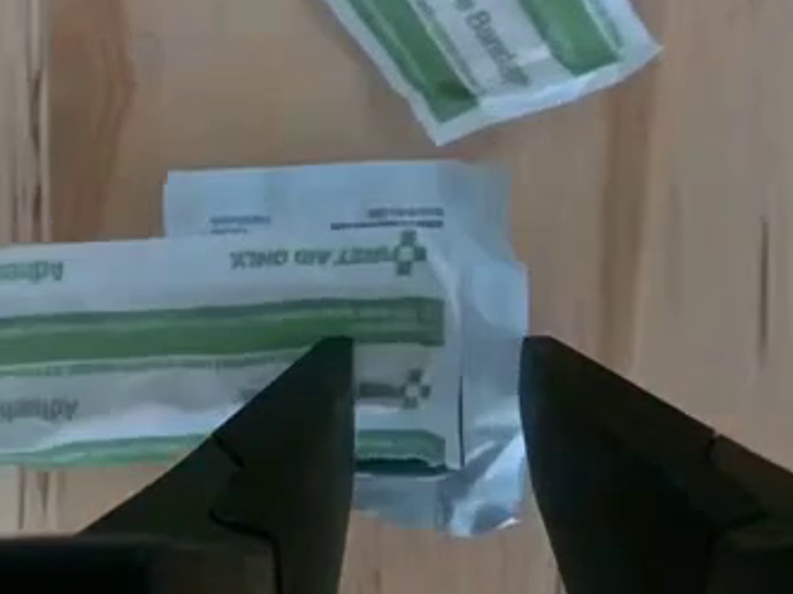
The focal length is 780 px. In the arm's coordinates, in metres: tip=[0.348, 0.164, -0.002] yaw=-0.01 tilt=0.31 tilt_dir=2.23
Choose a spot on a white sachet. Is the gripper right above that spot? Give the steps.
White sachet: pixel (310, 202)
Spot straight below the gripper: (448, 363)
Gap right in the picture ~ -0.019 m
Gap up in the picture ~ 0.023 m
Picture right, in the arm's axes = (cos(yaw), sin(yaw)) = (cos(-0.01), sin(-0.01)) = (1.000, -0.010)
Picture up, in the arm's axes = (-sin(yaw), cos(yaw)) = (0.010, 1.000)
Move = gap right * picture right + gap up * picture up = -0.019 * (1.000, -0.010) + 0.023 * (0.010, 1.000) = (-0.019, 0.023) m
New position = tip + move = (0.348, 0.164) + (-0.019, 0.023) = (0.329, 0.187) m
Length of the move = sqrt((-0.019)**2 + 0.023**2) = 0.030 m
Lined up (within 0.02 m)? 0.030 >= 0.02, so no
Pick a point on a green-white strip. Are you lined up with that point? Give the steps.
Green-white strip: pixel (144, 346)
Spot straight below the gripper: (448, 363)
Gap right in the picture ~ -0.043 m
Gap up in the picture ~ 0.002 m
Picture right, in the arm's axes = (cos(yaw), sin(yaw)) = (cos(-0.01), sin(-0.01)) = (1.000, -0.010)
Picture up, in the arm's axes = (-sin(yaw), cos(yaw)) = (0.010, 1.000)
Move = gap right * picture right + gap up * picture up = -0.043 * (1.000, -0.010) + 0.002 * (0.010, 1.000) = (-0.043, 0.002) m
New position = tip + move = (0.348, 0.164) + (-0.043, 0.002) = (0.305, 0.166) m
Length of the move = sqrt((-0.043)**2 + 0.002**2) = 0.043 m
Lined up (within 0.02 m)? 0.043 >= 0.02, so no
